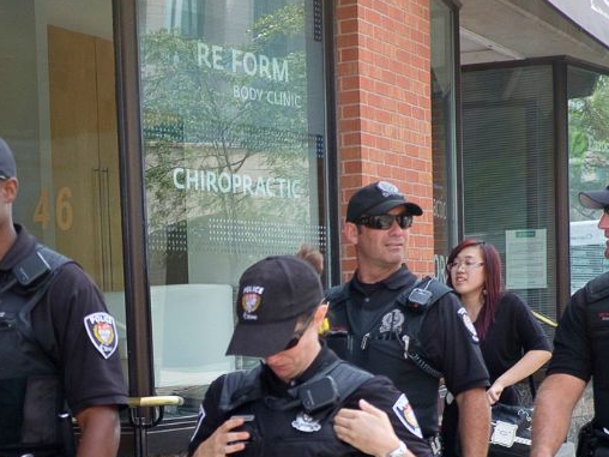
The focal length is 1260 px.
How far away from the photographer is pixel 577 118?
1269 centimetres

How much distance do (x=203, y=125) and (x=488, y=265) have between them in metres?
1.57

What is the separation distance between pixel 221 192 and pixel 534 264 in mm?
6476

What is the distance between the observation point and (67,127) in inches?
321

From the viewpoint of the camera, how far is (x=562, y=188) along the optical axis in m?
12.3

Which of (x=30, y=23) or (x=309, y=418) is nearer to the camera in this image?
(x=309, y=418)

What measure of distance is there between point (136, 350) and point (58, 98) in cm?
300

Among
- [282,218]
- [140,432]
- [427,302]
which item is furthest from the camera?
[282,218]

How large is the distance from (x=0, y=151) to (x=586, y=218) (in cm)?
1019

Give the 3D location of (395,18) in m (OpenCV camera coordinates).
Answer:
(0.51, -1.21, 7.54)

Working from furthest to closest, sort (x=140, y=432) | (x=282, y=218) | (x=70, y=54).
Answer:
(x=70, y=54) > (x=282, y=218) > (x=140, y=432)

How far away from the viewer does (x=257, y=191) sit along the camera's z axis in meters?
6.64

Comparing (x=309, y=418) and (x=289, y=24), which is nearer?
(x=309, y=418)

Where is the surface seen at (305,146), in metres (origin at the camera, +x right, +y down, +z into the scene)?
(-0.01, -0.44, 6.93)

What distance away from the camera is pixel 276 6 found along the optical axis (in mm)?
6819

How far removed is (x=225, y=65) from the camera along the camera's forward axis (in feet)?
21.3

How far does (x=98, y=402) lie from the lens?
3.10 meters

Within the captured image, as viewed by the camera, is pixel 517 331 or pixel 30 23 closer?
pixel 517 331

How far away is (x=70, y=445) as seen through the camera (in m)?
3.18

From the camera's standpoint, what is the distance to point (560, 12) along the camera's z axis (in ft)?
26.3

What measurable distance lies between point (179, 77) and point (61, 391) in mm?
3222

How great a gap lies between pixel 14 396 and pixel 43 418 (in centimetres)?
9

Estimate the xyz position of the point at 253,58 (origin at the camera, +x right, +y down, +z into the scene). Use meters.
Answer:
(-0.27, -0.89, 6.66)
